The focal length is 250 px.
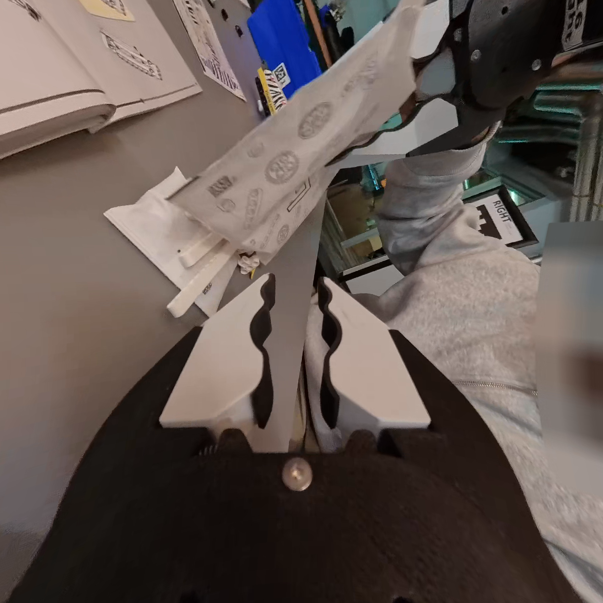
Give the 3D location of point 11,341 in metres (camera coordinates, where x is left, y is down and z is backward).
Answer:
(0.112, 0.015, -0.098)

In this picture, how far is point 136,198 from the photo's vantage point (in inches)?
6.60

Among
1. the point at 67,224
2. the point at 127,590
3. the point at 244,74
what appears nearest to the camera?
the point at 127,590

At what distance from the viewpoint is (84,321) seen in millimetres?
121

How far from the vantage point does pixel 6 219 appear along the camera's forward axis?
10.7 cm

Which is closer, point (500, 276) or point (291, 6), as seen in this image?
point (500, 276)

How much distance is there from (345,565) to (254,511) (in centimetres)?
1.7

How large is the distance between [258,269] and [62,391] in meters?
0.196

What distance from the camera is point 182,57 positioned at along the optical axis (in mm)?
275

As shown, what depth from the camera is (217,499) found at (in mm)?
47

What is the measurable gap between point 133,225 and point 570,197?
3.870 meters

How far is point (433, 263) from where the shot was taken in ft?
1.496

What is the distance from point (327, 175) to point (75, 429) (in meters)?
0.240

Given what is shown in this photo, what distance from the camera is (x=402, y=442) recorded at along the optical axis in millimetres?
60

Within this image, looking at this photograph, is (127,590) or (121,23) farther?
(121,23)

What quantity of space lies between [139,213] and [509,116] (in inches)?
190.36

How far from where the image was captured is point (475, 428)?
0.062 m

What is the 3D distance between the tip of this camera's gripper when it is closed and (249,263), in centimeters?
10.9

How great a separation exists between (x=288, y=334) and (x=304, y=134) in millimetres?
210

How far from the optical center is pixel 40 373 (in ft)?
0.336

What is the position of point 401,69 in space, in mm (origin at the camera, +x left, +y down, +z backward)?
(-47, -109, -118)

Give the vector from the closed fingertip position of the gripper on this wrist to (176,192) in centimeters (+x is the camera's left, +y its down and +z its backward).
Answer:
(5.8, -3.6, 3.6)

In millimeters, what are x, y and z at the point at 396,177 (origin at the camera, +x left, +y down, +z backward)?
(-141, -185, -377)

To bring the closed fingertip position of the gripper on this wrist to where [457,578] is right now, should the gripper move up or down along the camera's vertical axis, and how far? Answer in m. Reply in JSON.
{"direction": "down", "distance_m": 0.057}

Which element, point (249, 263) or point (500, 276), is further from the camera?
point (500, 276)

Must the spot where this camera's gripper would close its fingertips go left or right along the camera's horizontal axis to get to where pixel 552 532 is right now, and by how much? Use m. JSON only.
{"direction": "right", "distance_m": 0.243}

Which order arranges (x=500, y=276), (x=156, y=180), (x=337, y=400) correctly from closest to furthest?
(x=337, y=400) → (x=156, y=180) → (x=500, y=276)
